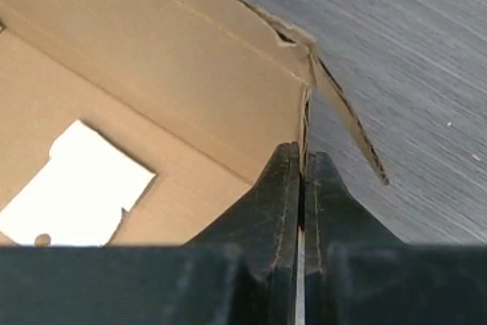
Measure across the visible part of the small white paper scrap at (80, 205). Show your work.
Physical span: about 4.9 cm
Edge pixels: (37, 174), (115, 230)
Span in pixels = sqrt((115 - 37)^2 + (230 - 174)^2) = 96 px
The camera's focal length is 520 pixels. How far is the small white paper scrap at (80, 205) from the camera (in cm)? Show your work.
Distance from the camera = focal length * physical span / span in pixels = 520 * 4.9 / 96 = 26.5 cm
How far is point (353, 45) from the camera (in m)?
0.282
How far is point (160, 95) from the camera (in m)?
0.226
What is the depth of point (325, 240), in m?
0.082
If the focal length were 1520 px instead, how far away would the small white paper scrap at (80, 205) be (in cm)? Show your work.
Distance from the camera = focal length * physical span / span in pixels = 1520 * 4.9 / 96 = 77.6 cm
